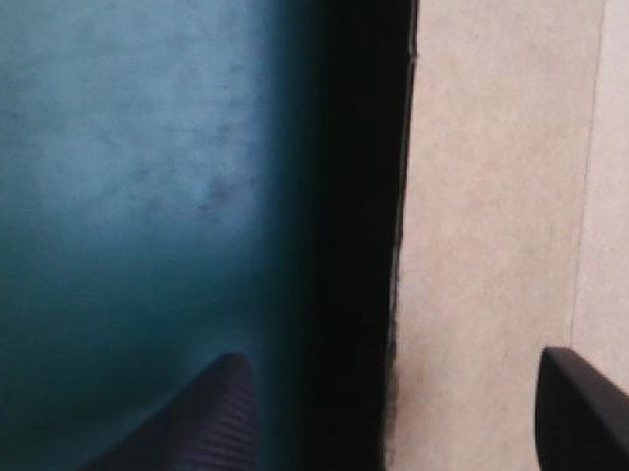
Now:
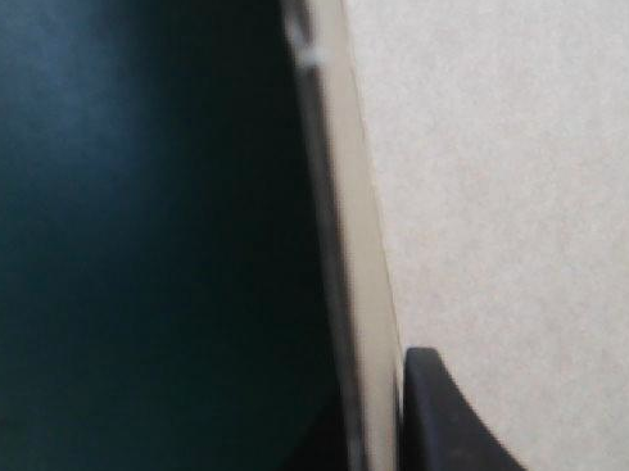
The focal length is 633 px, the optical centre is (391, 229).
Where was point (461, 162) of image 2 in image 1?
[611, 142]
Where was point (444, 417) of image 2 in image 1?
on the gripper
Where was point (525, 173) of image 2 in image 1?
out of view
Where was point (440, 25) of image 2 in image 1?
out of view
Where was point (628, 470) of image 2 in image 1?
out of view
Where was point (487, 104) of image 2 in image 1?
out of view
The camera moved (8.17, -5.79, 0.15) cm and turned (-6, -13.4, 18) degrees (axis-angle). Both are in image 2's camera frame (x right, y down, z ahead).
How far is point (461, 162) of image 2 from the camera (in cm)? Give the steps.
In image 1: (611, 142)
Lens distortion: small
Without the rotation = (611, 142) rotated by (6, 13.4, -18) degrees = (745, -39)
Shift in x = 745 − 461 = 284 px
Pixels from centre = 745 − 391 = 354 px
Depth = (focal length × move right − pixels from centre × move ahead) / shift = (633 × 8.17 − 354 × 0.15) / 284 = (5171.61 − 53.1) / 284 = 5118.51 / 284 = 18.0 cm
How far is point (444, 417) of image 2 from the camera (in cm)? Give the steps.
In image 1: it moves with the camera, so can't triangulate
Depth ≈ 9.0 cm
